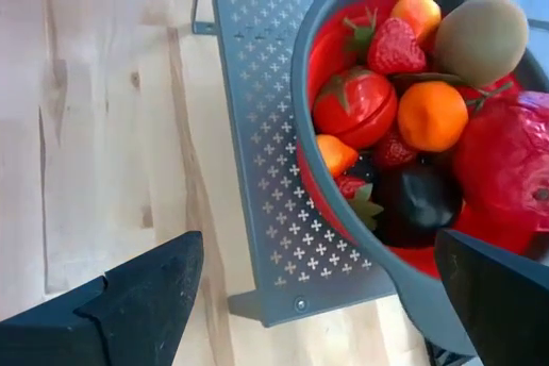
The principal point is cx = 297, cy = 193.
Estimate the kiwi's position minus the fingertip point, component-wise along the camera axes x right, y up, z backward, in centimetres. [9.4, 10.4, -8.5]
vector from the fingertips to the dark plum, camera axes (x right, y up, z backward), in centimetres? [6.0, 1.1, -9.3]
